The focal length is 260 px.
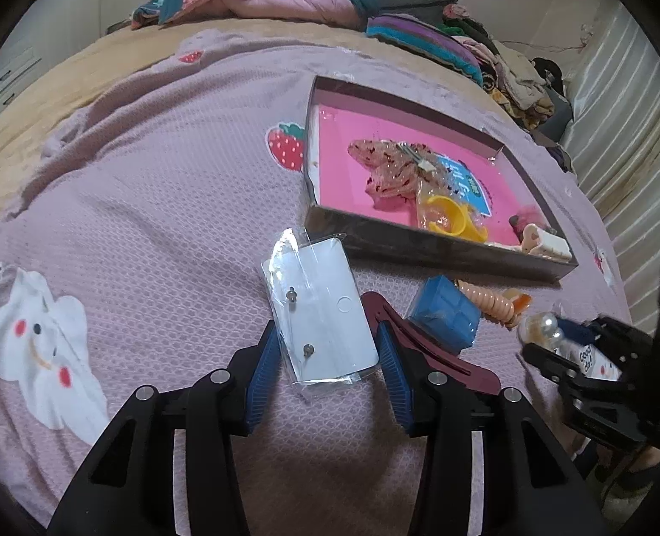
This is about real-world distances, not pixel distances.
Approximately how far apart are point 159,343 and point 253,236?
8.4 centimetres

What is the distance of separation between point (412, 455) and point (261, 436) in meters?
0.082

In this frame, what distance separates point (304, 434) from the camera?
0.355 ft

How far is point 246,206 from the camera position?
16.6cm

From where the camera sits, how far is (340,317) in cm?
11.5

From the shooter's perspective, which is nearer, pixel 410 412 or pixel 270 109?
pixel 410 412

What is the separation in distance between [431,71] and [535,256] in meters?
0.820

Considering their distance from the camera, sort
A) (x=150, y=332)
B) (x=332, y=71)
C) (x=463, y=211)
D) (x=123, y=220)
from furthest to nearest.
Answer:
(x=332, y=71), (x=463, y=211), (x=123, y=220), (x=150, y=332)

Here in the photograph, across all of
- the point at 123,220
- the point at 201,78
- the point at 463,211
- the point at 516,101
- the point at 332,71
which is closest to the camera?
the point at 123,220

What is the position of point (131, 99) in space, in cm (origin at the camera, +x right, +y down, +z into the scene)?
(-23.0, -19.4, 18.8)

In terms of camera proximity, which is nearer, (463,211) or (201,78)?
(463,211)

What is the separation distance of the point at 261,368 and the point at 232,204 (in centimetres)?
11.8

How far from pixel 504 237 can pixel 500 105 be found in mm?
1705

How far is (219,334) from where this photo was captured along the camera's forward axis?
0.120m

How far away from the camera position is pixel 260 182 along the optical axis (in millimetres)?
181

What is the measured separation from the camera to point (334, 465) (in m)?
0.102

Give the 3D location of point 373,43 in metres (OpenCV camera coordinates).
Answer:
(0.167, -0.841, 0.699)

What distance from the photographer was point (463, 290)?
0.164m

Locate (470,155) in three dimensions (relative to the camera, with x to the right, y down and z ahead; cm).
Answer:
(20.3, -16.1, 31.2)

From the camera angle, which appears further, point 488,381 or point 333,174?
point 333,174

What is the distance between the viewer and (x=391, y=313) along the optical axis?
146mm

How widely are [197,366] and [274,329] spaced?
4.5 cm

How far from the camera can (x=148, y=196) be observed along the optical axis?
0.148m
